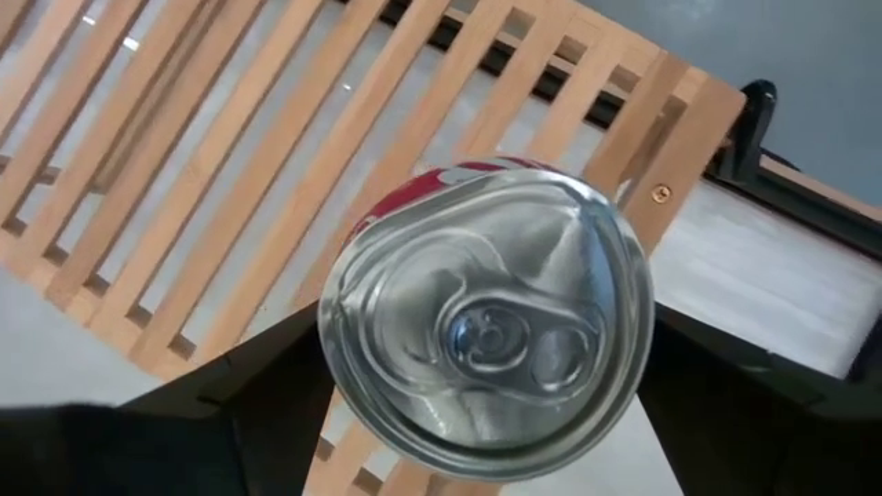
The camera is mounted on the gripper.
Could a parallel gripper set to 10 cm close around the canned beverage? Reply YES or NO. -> YES
